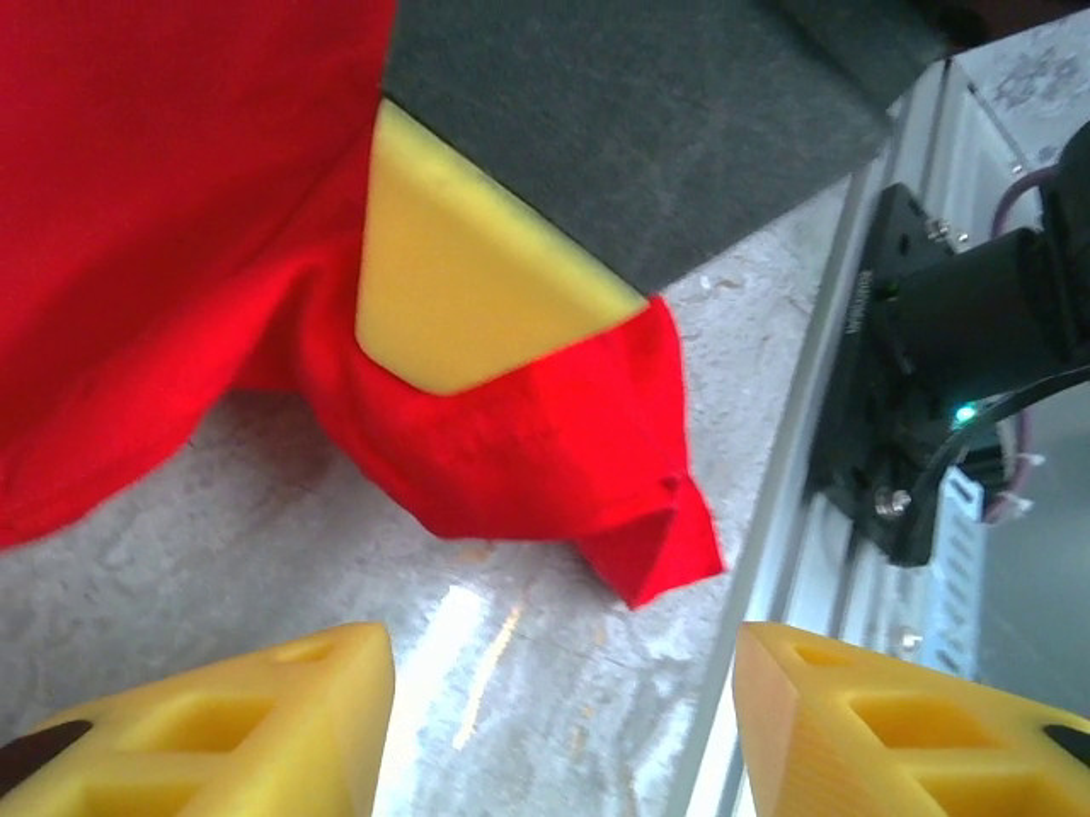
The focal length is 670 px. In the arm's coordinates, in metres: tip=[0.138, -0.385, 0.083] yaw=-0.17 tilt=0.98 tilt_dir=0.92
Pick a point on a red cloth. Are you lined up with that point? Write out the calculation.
Red cloth: pixel (188, 140)
Going straight down, the gripper lands at: (389, 665)
Error right in the picture ≈ -0.061 m
Error up in the picture ≈ 0.110 m
Picture right, in the arm's axes = (cos(yaw), sin(yaw)) = (cos(-0.17), sin(-0.17)) = (0.986, -0.169)
Picture up, in the arm's axes = (-sin(yaw), cos(yaw)) = (0.169, 0.986)
Move = error right × picture right + error up × picture up = -0.061 × (0.986, -0.169) + 0.110 × (0.169, 0.986) = (-0.042, 0.119) m
New position = tip + move = (0.138, -0.385) + (-0.042, 0.119) = (0.096, -0.266) m
Distance to move = √((-0.042)² + 0.119²) = 0.126 m
Lined up (within 0.02 m)? 0.126 ≥ 0.02, so no
